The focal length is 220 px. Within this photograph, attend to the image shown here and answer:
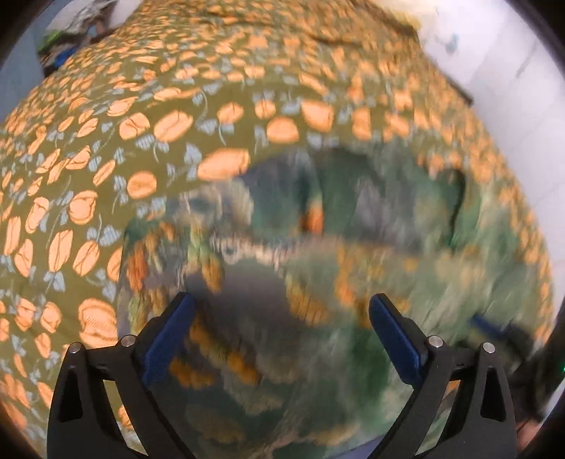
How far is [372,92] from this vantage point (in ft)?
1.04

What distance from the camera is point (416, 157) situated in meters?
0.27

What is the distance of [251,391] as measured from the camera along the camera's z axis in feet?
0.34

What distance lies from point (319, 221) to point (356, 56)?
653 millimetres

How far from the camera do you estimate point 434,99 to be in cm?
42.6

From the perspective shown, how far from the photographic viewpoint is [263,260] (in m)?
0.14

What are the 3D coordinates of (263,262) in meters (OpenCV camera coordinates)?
(-0.011, 0.018, 0.138)

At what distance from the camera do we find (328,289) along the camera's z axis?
0.14 meters

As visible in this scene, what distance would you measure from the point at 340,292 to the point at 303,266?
3.1 cm

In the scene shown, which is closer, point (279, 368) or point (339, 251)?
point (279, 368)

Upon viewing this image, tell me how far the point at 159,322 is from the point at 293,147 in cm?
20.4

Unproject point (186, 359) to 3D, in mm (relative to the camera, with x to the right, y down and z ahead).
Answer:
(-54, 72, 101)

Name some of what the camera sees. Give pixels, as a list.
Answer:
- white wall [511,88]

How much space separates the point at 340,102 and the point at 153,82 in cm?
30.4

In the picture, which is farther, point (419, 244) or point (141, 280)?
point (419, 244)

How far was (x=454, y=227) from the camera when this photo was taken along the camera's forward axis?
0.672 feet

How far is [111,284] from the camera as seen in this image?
0.13 meters

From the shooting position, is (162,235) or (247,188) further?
(247,188)
